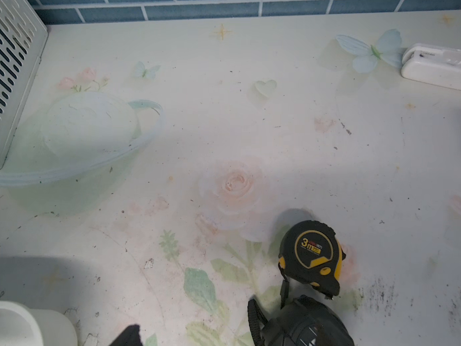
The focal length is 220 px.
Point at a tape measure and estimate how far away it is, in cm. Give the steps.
Position in the image: (311, 254)
Edges: (279, 261), (344, 258)
Span in the image = sqrt((344 - 279)^2 + (261 - 258)^2) = 65 px
Real span: about 6.7 cm
Depth = focal length * real span / span in the image = 220 * 6.7 / 65 = 22.7 cm
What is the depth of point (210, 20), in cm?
40.5
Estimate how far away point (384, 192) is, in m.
0.29
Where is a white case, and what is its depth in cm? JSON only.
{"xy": [451, 68], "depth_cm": 31.6}
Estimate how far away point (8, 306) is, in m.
0.20
